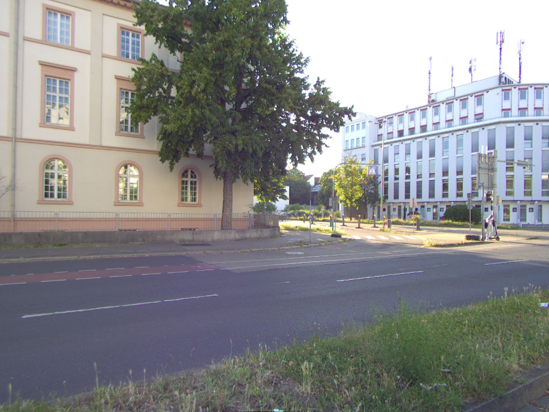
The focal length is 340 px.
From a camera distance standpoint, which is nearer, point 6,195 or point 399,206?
point 6,195

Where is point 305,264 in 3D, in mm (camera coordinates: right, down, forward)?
(910, 1679, 10082)

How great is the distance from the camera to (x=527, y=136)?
5333 cm

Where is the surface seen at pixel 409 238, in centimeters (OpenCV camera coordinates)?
(866, 203, 2193)

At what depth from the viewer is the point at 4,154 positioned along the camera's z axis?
1609cm

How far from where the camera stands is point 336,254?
12.7 metres

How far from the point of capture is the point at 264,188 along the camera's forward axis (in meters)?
39.6

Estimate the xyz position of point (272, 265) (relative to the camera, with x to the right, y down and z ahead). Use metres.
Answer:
(-0.06, 1.65, 9.63)

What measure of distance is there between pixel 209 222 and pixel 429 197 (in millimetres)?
52657

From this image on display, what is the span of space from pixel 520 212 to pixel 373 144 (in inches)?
1133

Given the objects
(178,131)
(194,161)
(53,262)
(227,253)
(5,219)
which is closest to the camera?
(53,262)

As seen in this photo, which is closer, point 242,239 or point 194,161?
point 242,239

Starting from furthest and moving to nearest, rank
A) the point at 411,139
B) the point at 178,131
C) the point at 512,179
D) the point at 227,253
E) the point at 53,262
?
the point at 411,139
the point at 512,179
the point at 178,131
the point at 227,253
the point at 53,262

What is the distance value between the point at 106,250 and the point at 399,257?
421 inches

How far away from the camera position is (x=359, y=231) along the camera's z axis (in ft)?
99.7

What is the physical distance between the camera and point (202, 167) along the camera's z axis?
2125 cm

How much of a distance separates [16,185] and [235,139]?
36.7 feet

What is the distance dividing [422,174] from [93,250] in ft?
204

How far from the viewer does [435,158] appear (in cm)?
6190

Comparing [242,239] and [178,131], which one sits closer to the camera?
[178,131]

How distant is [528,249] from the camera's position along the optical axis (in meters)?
14.7

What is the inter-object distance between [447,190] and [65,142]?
195ft

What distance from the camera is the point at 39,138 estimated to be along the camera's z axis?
661 inches
